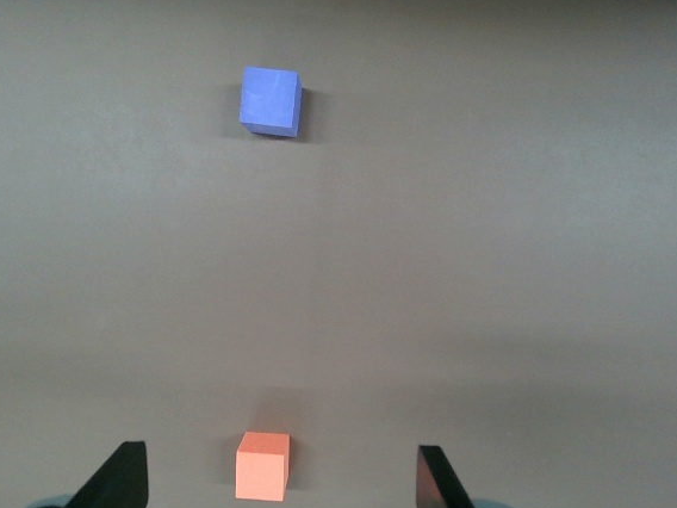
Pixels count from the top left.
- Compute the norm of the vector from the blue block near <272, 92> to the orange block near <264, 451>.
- 43.0 cm
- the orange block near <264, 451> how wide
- 6.4 cm
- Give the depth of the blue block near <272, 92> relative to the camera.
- 50.7 cm
